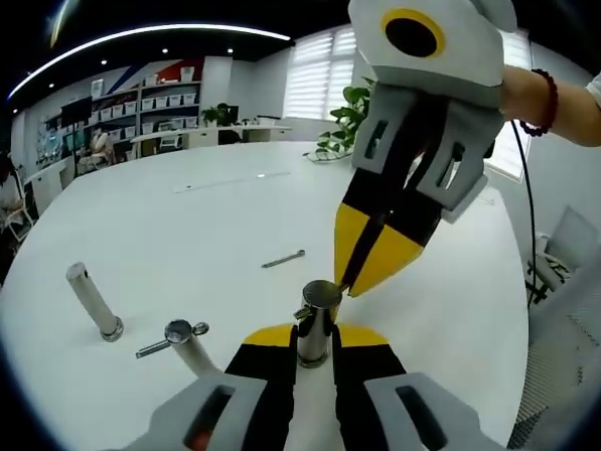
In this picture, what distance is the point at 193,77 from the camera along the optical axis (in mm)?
3738

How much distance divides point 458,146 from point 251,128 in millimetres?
3493

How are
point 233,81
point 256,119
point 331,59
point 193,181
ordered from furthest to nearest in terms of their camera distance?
1. point 233,81
2. point 256,119
3. point 331,59
4. point 193,181

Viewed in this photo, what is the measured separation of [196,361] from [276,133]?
3.454 meters

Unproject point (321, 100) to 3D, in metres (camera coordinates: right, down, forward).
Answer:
(0.332, -2.122, 3.138)

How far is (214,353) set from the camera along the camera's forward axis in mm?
119

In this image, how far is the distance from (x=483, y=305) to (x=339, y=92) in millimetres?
3439

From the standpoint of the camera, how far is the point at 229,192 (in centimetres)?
38.3

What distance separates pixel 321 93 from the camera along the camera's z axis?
10.167 feet

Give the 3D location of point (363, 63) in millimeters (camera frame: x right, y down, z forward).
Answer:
(854, -2293, 2262)

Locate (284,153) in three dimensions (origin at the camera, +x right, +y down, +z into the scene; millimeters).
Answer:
(-65, -284, 804)

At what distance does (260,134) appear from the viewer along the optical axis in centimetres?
337.5

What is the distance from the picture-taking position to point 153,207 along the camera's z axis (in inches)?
12.00

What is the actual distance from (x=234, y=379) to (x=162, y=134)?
11.705 ft

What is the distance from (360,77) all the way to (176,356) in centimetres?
327.5

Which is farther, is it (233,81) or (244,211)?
(233,81)

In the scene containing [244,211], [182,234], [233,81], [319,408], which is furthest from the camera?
[233,81]

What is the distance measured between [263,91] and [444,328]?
5.504 meters

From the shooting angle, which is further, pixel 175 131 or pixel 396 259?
pixel 175 131

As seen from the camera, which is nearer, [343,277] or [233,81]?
[343,277]

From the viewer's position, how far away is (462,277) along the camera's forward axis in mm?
210

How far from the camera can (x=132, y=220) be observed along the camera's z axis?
0.854ft

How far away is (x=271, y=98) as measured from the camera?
4.209 meters
